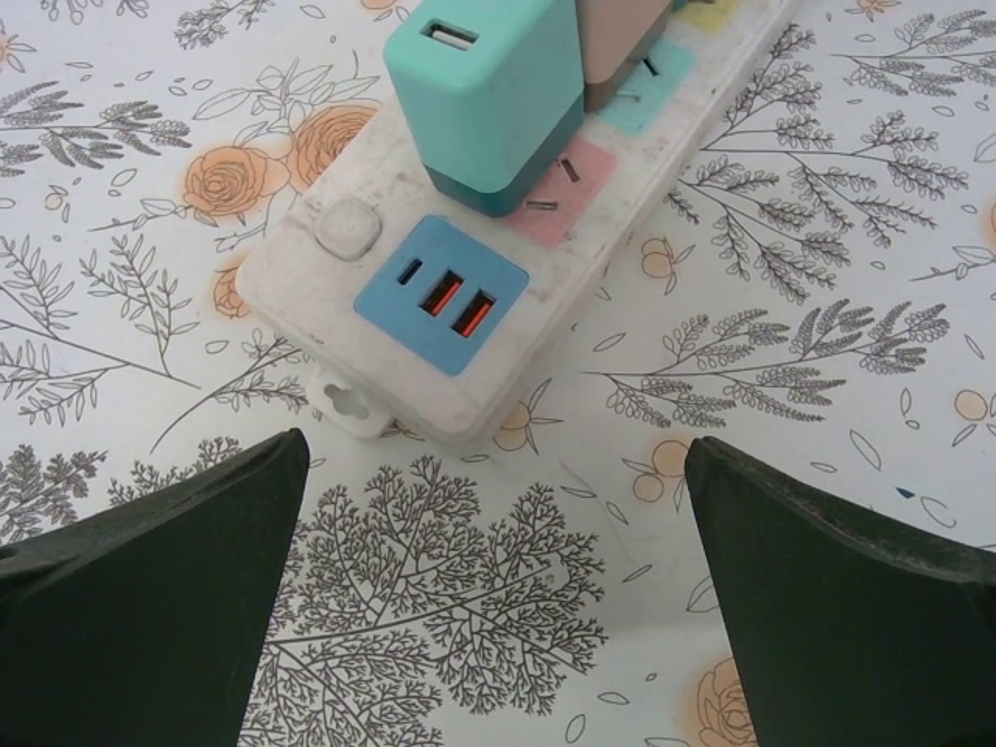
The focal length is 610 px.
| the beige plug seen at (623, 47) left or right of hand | right |
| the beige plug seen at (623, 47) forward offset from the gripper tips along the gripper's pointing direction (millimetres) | 80 |
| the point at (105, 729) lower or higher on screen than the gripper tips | lower |
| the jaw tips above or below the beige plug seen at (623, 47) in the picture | below |
